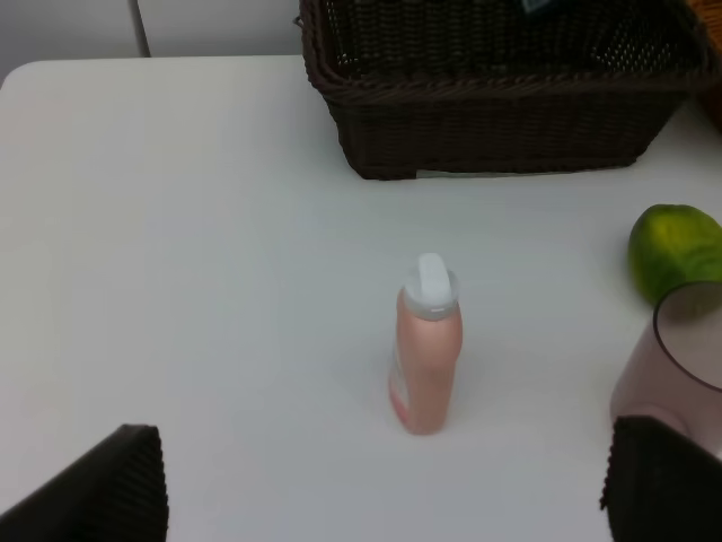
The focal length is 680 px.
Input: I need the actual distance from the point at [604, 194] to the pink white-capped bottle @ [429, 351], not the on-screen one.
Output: That's roughly 26.7 cm.
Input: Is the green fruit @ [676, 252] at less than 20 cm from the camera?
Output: no
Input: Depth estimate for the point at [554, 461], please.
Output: Looks like 39.5 cm.
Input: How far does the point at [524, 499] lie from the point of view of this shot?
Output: The depth is 38.0 cm.
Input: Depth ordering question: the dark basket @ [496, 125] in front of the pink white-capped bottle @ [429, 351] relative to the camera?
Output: no
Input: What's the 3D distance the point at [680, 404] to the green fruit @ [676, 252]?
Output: They're about 13.1 cm apart.
